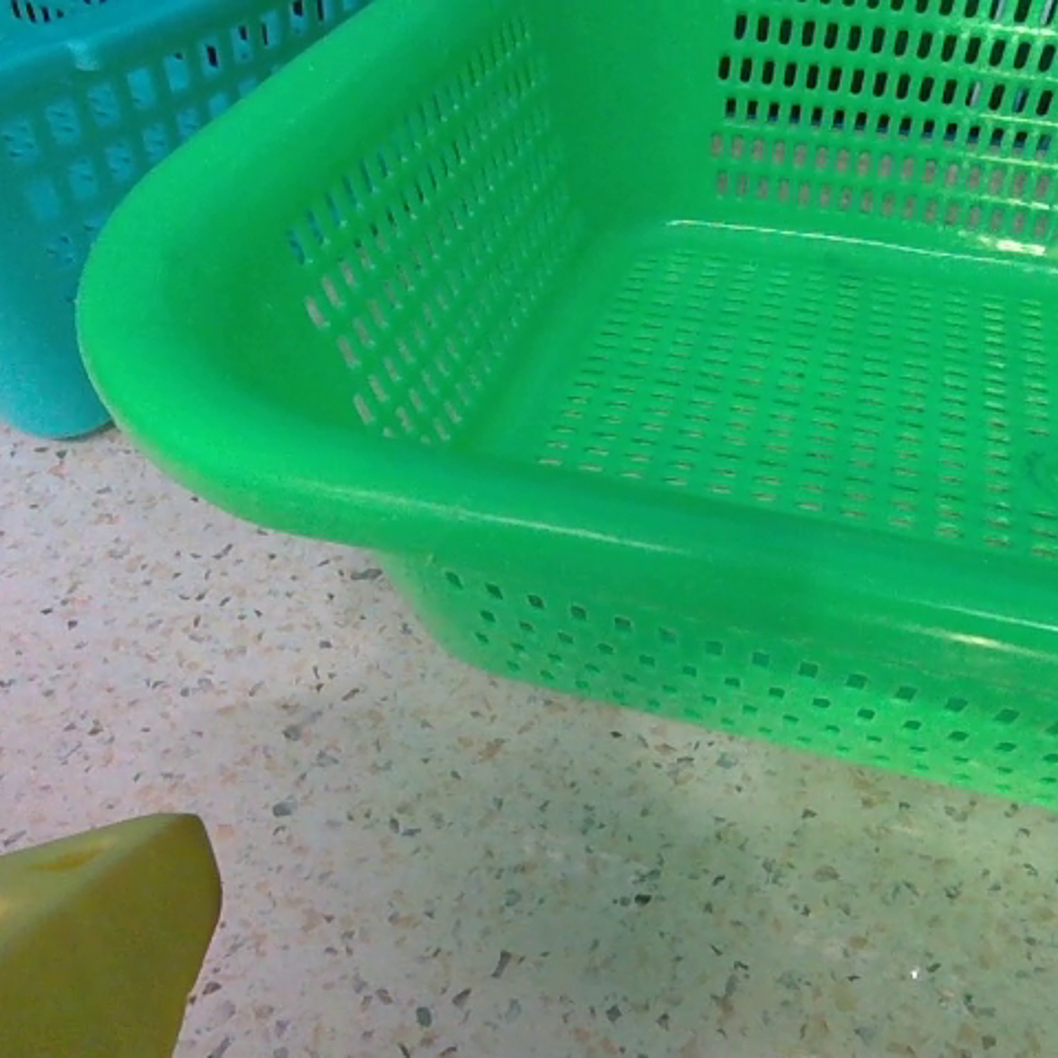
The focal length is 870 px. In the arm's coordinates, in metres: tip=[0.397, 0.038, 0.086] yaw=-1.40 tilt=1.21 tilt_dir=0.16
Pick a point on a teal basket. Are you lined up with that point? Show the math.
Teal basket: pixel (56, 100)
Spot straight below the gripper: (629, 1036)
Offset right in the image ≈ -0.114 m
Offset up in the image ≈ 0.137 m
Image right, in the arm's axes = (cos(yaw), sin(yaw)) = (cos(-1.40), sin(-1.40)) = (0.170, -0.985)
Image up, in the arm's axes = (-sin(yaw), cos(yaw)) = (0.985, 0.170)
Move = offset right · image right + offset up · image up = -0.114 · (0.170, -0.985) + 0.137 · (0.985, 0.170) = (0.116, 0.136) m
Target = tip + move = (0.397, 0.038) + (0.116, 0.136) = (0.513, 0.174) m
Distance to move = √(0.116² + 0.136²) = 0.179 m
Lined up (within 0.02 m)? 0.179 ≥ 0.02, so no
